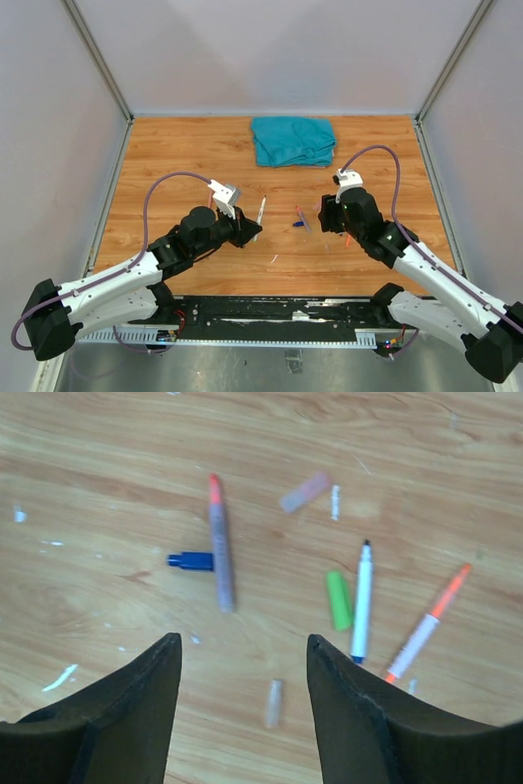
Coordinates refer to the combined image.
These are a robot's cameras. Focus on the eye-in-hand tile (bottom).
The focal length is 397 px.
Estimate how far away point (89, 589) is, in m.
0.308
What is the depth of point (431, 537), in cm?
28.1
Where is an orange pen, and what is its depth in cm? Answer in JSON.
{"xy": [428, 625], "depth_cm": 26.8}
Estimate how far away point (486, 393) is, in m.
0.284
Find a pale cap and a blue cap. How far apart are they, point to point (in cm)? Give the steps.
Pale cap: at (273, 702), depth ≈ 28.4 cm
Blue cap: at (190, 560), depth ≈ 28.8 cm
Gap across the image ≈ 11.8 cm
Depth gap = 28.8 - 28.4 = 0.4 cm
Distance = √(gap across the image² + depth gap²) = √(11.8² + 0.4²) = 11.8 cm
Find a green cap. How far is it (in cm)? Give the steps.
Location: (337, 599)
Opposite edges: (335, 571), (345, 630)
Span in pixels = √((345 - 335)² + (630 - 571)²) = 60 px
Physical span ≈ 4.2 cm
Depth = focal length · physical span / span in pixels = 397 · 4.2 / 60 = 27.8 cm
